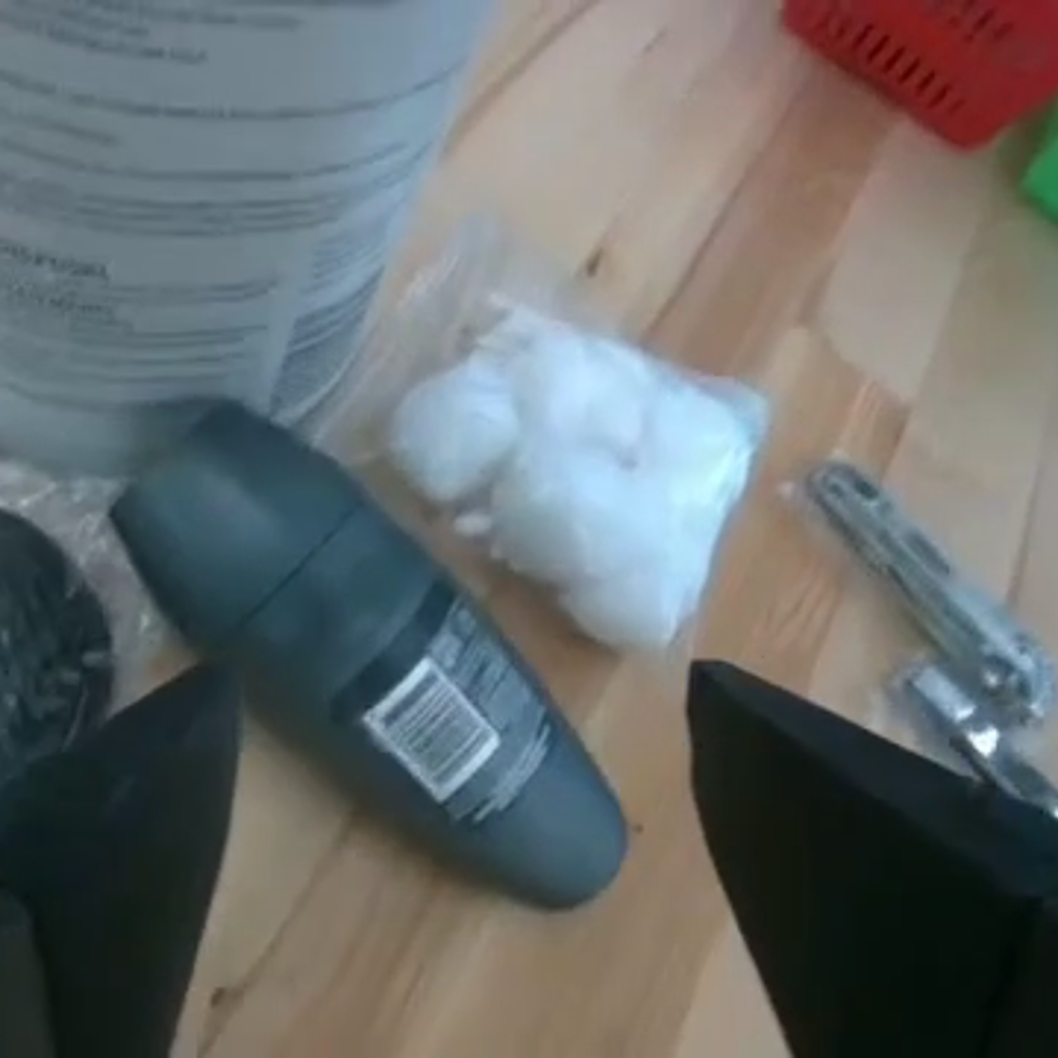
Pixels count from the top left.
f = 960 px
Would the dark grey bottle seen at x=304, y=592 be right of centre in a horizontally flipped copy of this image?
Yes
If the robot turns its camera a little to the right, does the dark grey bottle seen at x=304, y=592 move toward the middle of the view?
No
